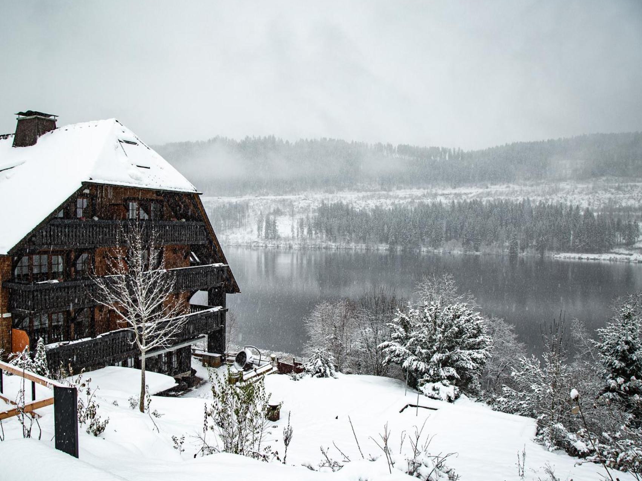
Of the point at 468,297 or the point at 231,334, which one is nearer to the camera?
the point at 231,334

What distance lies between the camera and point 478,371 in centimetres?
2347

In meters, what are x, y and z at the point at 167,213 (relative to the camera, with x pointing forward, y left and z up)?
(19.60, 7.39, 1.27)

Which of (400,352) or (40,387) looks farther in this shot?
(400,352)

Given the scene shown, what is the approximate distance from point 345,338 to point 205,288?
74.9 ft

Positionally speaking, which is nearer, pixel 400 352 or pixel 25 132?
pixel 25 132

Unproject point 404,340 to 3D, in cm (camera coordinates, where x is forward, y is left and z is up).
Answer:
(2547, -508, -613)

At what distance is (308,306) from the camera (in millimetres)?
55264

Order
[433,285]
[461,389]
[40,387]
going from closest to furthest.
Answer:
[40,387] < [461,389] < [433,285]

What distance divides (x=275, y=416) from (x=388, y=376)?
19179 millimetres

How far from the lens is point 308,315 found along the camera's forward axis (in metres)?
50.9

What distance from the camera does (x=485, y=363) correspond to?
24120mm

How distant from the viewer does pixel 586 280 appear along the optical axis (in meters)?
77.8

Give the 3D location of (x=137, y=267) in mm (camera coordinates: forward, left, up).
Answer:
(13580, 6100, -890)

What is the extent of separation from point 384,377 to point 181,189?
56.6 feet

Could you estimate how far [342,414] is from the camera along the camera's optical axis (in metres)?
16.0

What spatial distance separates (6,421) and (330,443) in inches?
325

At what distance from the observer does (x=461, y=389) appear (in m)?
24.2

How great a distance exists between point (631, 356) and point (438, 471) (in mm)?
21246

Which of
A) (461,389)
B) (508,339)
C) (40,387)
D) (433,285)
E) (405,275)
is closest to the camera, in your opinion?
(40,387)

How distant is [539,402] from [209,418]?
16.3 m

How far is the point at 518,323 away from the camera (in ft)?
156

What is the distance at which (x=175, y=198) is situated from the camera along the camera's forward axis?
64.6 ft
